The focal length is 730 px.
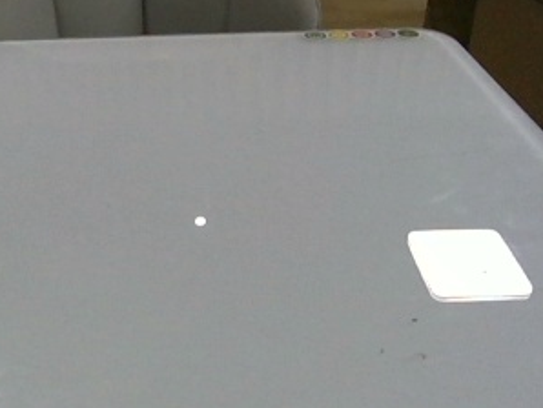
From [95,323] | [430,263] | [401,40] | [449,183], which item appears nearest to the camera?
[95,323]

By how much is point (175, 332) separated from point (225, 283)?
5.8cm

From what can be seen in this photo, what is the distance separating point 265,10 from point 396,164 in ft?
1.32

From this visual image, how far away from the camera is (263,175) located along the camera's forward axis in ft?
2.06

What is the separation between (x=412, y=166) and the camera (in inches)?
25.65

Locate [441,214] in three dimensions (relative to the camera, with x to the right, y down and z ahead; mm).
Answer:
(131, 7, 596)

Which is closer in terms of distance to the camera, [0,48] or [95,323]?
[95,323]

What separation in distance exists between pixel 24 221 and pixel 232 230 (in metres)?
0.16

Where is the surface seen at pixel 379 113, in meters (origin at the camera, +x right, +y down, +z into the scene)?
(0.105, -0.090, 0.736)

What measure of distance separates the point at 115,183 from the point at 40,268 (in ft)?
0.40

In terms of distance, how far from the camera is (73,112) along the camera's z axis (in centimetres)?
70.2

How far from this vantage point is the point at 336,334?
1.570ft

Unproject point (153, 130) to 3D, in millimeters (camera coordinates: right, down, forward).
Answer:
(-112, -70, 683)

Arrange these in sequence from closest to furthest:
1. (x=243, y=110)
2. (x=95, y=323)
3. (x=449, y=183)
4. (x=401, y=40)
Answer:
(x=95, y=323) → (x=449, y=183) → (x=243, y=110) → (x=401, y=40)

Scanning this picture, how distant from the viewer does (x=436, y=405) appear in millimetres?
437

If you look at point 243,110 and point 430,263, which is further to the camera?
point 243,110

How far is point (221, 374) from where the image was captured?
44.3 cm

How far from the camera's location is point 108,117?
0.70 meters

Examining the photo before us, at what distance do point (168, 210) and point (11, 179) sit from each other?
5.61 inches

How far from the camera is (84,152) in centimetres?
64.1

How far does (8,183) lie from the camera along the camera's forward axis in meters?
0.59

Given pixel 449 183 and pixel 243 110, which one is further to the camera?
pixel 243 110

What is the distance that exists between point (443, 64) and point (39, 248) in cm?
51.4
